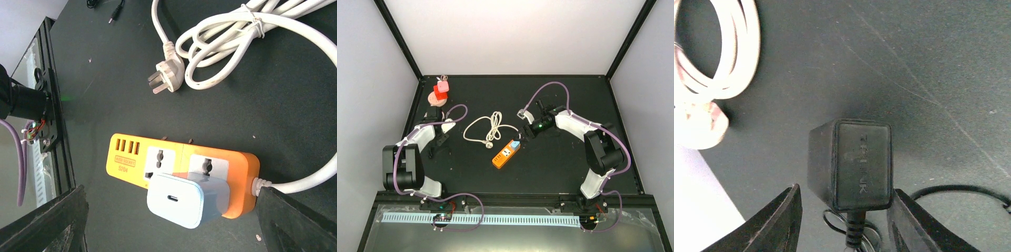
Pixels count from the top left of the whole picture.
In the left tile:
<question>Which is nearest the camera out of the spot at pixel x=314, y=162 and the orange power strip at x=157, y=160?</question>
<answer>The spot at pixel x=314, y=162.</answer>
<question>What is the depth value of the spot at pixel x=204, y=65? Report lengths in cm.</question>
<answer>About 21.2cm.</answer>
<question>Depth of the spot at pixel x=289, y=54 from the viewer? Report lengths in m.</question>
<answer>About 0.170m.</answer>
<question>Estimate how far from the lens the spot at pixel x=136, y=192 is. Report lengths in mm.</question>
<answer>About 246mm.</answer>
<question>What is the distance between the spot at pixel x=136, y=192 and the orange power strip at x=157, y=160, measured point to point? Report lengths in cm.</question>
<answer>About 7.6cm.</answer>
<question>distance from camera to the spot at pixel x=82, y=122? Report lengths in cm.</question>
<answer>About 35.0cm.</answer>
